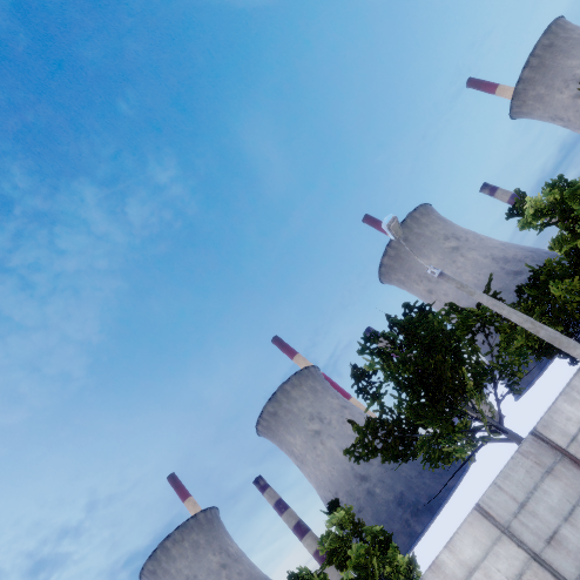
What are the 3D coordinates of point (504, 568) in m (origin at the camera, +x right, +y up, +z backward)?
(6.25, -8.09, -10.29)

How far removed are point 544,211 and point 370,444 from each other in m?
12.3

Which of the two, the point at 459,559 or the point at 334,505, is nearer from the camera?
the point at 459,559

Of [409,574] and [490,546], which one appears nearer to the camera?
[490,546]

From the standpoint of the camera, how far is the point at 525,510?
34.6 ft

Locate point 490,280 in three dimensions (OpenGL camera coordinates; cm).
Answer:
(813, 35, -1490)

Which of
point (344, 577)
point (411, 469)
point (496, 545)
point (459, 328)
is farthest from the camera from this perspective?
point (411, 469)

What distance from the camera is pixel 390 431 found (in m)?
16.0

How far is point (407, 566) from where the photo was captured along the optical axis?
14970 mm

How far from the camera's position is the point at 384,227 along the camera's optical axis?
11.4 meters

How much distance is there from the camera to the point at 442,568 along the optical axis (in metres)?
10.9

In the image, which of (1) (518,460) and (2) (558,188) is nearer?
(1) (518,460)

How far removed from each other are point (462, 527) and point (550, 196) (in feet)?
42.1

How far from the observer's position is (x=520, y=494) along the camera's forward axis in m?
10.7

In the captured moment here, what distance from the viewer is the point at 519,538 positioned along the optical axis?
1038 cm

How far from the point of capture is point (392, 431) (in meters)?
17.5

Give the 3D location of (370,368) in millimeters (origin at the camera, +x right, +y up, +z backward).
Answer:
(3628, -3491, -16289)

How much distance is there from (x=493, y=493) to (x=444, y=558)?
2.48 meters

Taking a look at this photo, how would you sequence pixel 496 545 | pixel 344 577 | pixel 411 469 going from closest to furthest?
pixel 496 545 → pixel 344 577 → pixel 411 469

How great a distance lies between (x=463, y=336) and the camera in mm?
15714

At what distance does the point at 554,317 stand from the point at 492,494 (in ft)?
26.8

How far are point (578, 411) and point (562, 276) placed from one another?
25.5ft

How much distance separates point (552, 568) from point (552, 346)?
1006cm
